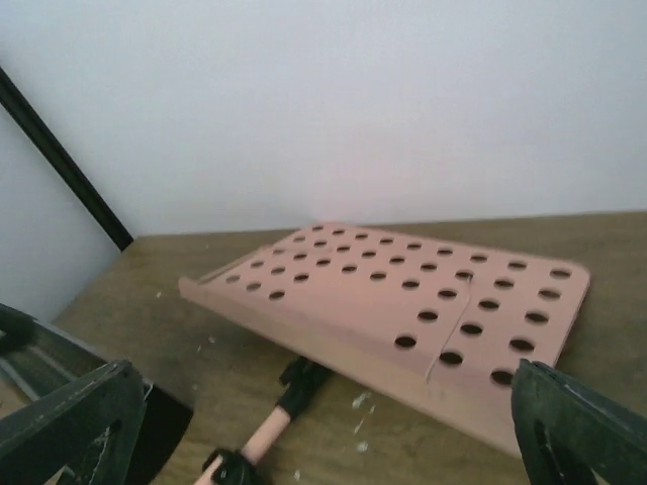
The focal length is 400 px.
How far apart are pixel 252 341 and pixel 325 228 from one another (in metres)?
0.214

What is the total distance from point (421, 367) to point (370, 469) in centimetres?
10.6

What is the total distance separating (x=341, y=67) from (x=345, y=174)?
5.95 inches

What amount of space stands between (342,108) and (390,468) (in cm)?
40.5

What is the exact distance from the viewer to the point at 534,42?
388mm

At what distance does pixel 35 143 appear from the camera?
0.744 m

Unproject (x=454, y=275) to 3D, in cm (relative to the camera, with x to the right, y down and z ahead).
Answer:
(14.8, 3.7, 43.9)

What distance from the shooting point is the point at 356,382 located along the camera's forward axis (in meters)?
0.407

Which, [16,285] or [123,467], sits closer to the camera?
[123,467]

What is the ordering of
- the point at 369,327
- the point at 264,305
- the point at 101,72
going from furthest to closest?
the point at 101,72 → the point at 264,305 → the point at 369,327

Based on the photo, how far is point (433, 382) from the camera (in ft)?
0.918

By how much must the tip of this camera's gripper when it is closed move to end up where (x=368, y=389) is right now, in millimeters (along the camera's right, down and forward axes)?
(46, 114, 301)

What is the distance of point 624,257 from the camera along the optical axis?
0.416 meters

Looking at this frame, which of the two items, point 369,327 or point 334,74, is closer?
point 369,327

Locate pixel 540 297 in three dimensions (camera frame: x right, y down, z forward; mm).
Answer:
(212, 53, 380)

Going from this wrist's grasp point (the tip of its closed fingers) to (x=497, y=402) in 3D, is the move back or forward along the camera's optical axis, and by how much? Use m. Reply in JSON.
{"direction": "forward", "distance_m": 0.174}

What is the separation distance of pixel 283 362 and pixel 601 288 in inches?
13.65

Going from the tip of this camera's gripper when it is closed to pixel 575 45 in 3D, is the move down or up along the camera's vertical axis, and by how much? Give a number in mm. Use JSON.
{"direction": "up", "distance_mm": 225}

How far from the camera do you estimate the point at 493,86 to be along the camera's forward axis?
42.7 cm

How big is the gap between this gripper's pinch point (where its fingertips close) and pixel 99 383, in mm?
49

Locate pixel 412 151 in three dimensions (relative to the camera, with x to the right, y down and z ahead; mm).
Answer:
(119, -119, 512)

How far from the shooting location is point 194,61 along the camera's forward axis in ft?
1.757

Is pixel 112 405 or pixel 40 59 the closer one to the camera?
pixel 112 405

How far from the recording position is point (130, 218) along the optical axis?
2.778 feet

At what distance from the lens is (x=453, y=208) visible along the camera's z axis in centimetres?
54.8

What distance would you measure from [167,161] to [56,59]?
223 millimetres

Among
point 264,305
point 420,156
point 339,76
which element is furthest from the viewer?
point 420,156
